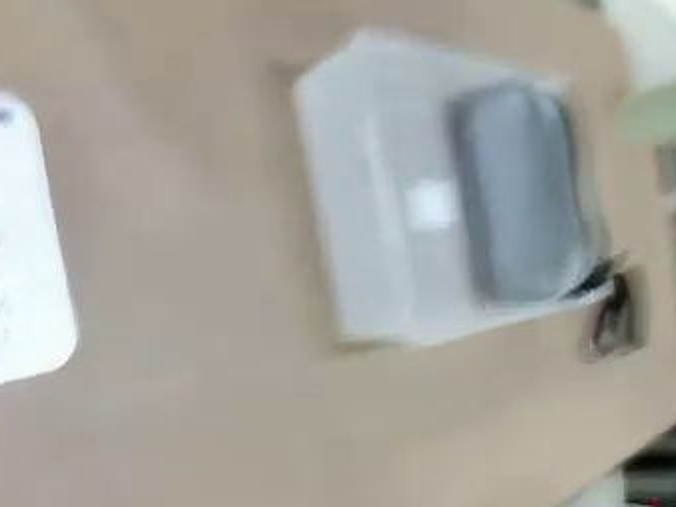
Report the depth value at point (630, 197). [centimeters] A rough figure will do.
Close to 92 centimeters.
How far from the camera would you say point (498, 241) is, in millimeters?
Its depth is about 621 millimeters.
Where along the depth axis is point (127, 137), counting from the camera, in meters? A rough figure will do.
About 0.42 meters.
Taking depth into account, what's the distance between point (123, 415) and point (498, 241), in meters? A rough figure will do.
0.36 meters
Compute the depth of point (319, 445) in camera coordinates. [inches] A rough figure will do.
Estimated at 19 inches.
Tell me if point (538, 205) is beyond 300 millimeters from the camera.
yes
